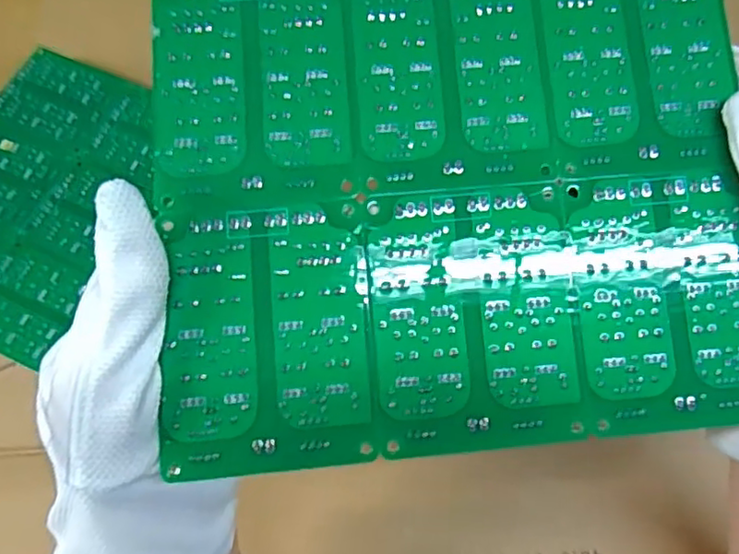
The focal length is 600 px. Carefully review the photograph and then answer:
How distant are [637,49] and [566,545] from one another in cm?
28.9

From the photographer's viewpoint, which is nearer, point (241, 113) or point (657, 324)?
point (657, 324)

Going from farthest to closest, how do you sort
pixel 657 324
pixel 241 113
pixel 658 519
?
pixel 658 519, pixel 241 113, pixel 657 324

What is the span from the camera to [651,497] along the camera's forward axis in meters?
0.355

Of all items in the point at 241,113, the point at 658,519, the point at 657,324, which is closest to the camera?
the point at 657,324

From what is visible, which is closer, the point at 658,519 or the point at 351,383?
the point at 351,383

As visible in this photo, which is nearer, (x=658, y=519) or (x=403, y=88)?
(x=403, y=88)

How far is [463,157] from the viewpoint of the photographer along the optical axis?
21.1 centimetres

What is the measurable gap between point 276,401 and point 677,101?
0.575ft

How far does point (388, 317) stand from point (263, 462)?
6.2 cm

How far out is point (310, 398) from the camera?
20.5cm

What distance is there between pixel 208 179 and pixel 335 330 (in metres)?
0.069

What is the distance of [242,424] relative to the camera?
205 mm

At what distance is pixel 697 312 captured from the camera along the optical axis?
0.196 metres

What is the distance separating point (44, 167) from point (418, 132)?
1.186 feet

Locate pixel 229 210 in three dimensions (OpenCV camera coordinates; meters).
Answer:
(-0.047, -0.023, 0.214)

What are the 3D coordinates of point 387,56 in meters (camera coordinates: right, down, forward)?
(0.007, -0.081, 0.218)

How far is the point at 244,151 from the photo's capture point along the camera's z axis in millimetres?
217

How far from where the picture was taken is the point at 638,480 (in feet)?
1.173

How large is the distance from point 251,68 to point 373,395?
12.4cm

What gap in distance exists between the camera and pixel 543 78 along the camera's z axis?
21.2cm

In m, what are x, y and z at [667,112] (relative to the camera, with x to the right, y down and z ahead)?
(0.107, -0.059, 0.205)

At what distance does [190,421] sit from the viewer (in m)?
0.206
